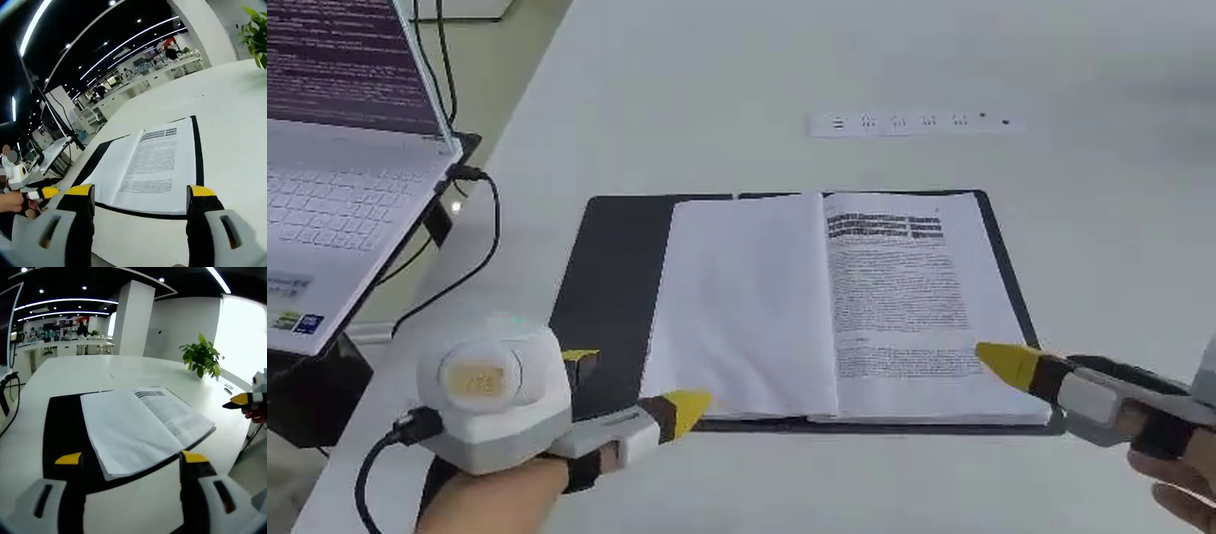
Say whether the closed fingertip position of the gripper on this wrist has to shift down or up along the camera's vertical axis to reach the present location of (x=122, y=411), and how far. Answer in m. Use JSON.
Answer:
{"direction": "up", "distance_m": 0.027}

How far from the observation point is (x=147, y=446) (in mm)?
238

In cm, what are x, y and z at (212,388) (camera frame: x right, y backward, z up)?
(60.5, -75.0, 9.1)

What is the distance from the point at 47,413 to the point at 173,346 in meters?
3.326

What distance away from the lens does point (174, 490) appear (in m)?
0.156

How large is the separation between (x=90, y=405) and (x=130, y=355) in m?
2.858

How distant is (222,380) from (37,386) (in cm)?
190.8

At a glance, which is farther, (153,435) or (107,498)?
(153,435)

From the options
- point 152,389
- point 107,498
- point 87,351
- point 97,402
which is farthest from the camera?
point 87,351

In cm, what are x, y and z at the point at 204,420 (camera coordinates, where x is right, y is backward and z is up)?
(23.9, -33.5, -6.6)

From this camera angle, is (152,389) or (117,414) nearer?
(117,414)

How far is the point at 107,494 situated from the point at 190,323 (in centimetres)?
335.7

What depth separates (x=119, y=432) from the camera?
0.265 meters

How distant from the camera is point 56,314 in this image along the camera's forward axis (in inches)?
161.21

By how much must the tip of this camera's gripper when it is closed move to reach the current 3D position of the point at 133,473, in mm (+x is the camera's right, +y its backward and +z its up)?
(-1, -67, -73)

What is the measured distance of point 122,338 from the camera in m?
2.578

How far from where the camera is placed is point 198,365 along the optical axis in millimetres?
794

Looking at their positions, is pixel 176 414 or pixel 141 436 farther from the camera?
pixel 176 414

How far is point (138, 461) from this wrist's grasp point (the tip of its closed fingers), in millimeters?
107

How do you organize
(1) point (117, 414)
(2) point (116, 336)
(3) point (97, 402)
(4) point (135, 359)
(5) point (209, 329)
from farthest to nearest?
(2) point (116, 336), (5) point (209, 329), (4) point (135, 359), (3) point (97, 402), (1) point (117, 414)

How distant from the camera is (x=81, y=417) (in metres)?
0.287

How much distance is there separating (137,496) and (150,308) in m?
3.470

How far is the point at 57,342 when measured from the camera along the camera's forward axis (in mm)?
2036

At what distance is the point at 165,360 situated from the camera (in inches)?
51.80

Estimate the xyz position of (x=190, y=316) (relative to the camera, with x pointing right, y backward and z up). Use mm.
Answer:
(1489, -2184, 2184)

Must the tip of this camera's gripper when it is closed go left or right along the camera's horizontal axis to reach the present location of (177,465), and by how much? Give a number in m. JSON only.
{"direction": "right", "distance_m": 0.092}

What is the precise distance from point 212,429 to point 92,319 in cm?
755.7
